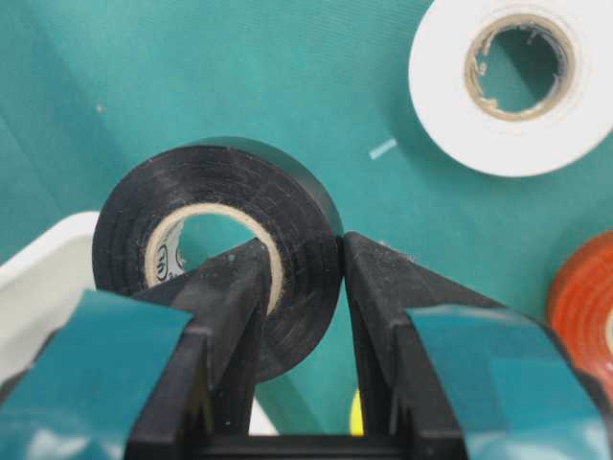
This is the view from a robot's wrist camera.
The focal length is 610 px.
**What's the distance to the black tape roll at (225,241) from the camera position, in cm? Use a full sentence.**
Relative to the camera, the black tape roll at (225,241) sits at a depth of 27.1 centimetres.

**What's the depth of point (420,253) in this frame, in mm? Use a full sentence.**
The range from the camera to point (420,253) is 250 millimetres.

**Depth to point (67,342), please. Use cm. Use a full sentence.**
The z-distance from the camera to point (67,342) is 7.9 centimetres.

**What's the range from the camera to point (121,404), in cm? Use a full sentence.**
Along the camera's viewing axis, point (121,404) is 6.9 centimetres out.

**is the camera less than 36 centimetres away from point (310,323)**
yes

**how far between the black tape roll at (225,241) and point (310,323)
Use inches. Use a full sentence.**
The direct distance between the black tape roll at (225,241) and point (310,323) works out to 4.7 inches.

